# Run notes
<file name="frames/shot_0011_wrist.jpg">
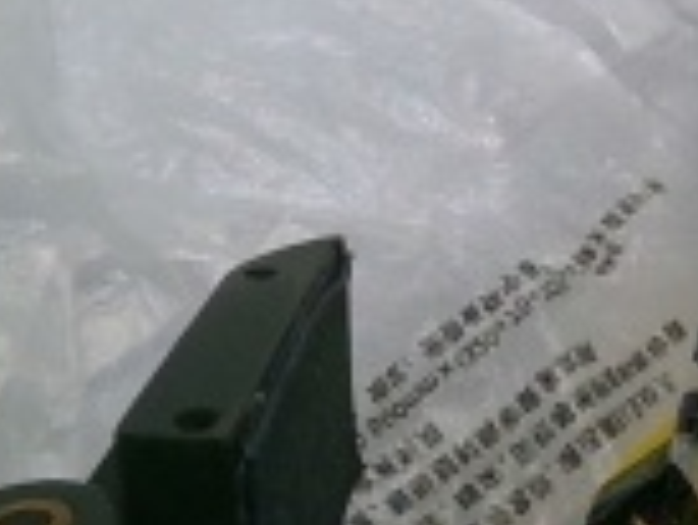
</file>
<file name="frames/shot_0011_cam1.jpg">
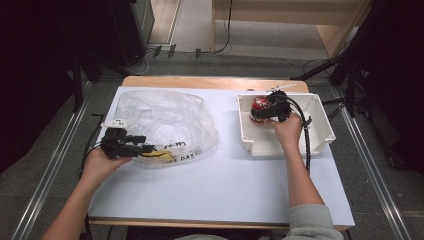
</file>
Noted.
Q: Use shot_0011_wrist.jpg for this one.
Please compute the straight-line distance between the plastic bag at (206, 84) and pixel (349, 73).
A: 24 mm
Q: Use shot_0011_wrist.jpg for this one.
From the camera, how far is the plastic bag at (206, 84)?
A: 183 mm
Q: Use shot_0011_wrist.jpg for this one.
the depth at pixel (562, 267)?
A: 166 mm
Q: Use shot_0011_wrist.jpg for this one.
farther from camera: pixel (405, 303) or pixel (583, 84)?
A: Pixel (583, 84)
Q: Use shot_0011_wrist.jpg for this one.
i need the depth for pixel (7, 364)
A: 147 mm
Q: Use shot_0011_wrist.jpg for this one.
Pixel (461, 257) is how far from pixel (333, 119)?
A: 33 mm
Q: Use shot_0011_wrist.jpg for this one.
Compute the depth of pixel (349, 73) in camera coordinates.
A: 189 mm
